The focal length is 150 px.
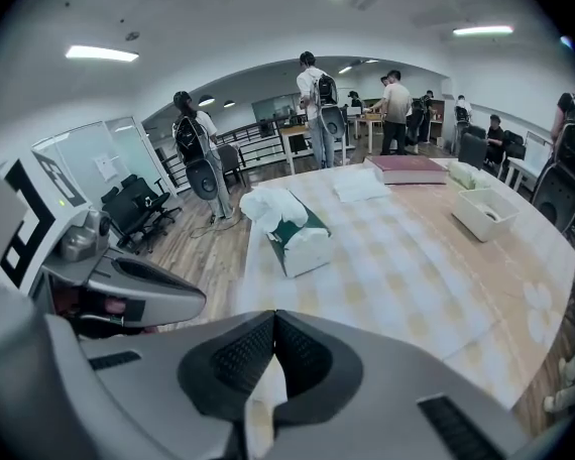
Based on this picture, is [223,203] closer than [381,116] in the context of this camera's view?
Yes

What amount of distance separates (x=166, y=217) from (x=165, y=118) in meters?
2.611

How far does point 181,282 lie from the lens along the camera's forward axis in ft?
0.403

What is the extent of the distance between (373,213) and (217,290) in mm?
1164

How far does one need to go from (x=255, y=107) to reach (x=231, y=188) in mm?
2303

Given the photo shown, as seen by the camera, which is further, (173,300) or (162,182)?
(162,182)

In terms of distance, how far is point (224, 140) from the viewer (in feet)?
9.891

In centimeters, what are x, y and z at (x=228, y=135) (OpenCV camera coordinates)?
(-128.5, -211.9, 296.8)

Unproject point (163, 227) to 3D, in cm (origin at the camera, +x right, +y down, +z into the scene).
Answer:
(-210.9, -6.4, 215.7)

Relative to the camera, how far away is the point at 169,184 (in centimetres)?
308.1

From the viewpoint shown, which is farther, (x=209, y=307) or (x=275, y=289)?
(x=209, y=307)

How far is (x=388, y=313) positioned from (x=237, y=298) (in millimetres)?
1028

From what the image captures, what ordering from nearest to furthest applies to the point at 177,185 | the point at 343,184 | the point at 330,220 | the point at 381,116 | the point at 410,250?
the point at 410,250
the point at 330,220
the point at 343,184
the point at 381,116
the point at 177,185

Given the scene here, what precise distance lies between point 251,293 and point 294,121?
10.216 ft

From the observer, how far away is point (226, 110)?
10.223 ft

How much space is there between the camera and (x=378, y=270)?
0.756 feet

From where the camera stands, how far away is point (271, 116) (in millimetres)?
3298

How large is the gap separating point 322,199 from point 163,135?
4447 mm

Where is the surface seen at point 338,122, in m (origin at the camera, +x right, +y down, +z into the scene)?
(0.631, -1.314, 1.621)

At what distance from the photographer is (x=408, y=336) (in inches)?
5.64

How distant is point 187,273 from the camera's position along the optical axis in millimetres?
1256

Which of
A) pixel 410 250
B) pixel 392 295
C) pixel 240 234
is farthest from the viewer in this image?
pixel 240 234

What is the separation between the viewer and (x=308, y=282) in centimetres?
23.9
